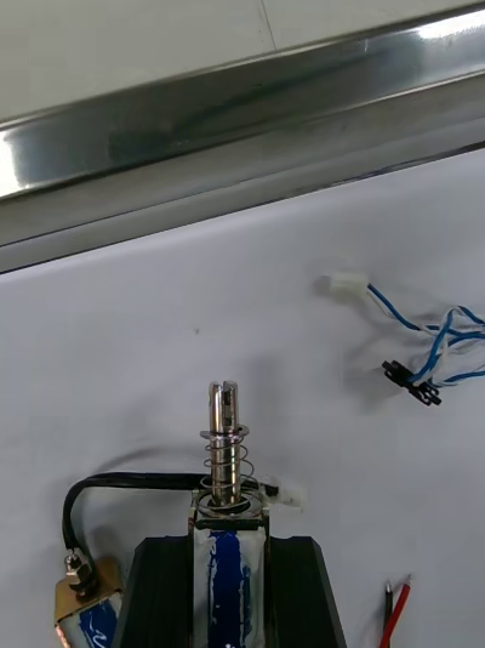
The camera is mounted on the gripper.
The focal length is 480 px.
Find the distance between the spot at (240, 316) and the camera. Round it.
11 centimetres
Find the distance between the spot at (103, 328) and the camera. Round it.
11 centimetres
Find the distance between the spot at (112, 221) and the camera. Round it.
9 centimetres
